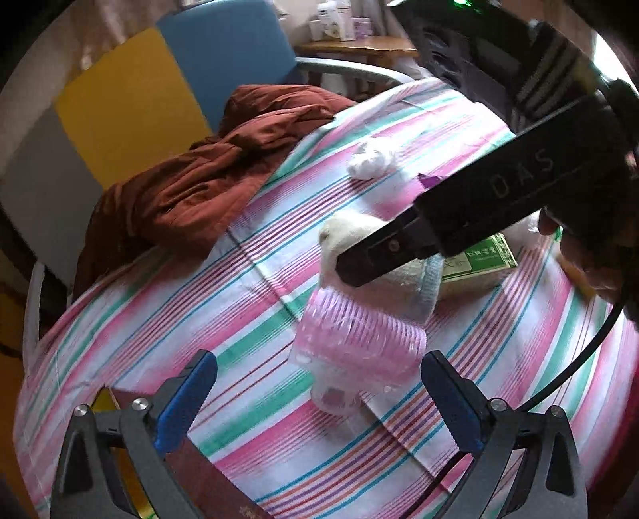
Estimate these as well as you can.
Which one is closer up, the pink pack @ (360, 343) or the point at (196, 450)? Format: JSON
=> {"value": "pink pack @ (360, 343)"}
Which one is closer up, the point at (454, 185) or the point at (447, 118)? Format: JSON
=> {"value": "point at (454, 185)"}
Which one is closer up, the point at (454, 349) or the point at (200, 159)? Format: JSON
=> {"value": "point at (454, 349)"}
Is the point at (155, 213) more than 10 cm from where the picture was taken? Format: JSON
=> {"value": true}
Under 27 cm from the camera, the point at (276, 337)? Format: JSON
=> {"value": true}
